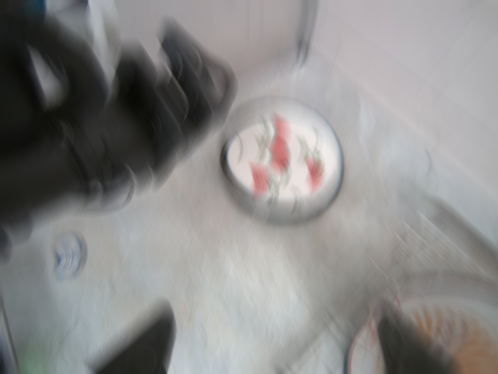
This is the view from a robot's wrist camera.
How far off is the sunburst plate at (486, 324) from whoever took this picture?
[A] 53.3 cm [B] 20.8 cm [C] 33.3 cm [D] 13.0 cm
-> [B] 20.8 cm
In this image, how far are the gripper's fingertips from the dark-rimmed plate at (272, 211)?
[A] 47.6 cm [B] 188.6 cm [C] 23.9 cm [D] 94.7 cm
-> [C] 23.9 cm
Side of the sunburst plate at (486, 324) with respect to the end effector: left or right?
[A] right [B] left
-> [A] right
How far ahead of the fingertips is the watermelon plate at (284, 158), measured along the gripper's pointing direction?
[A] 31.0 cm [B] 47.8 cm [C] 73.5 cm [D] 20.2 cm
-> [A] 31.0 cm
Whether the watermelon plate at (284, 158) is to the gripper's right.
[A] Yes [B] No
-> [A] Yes
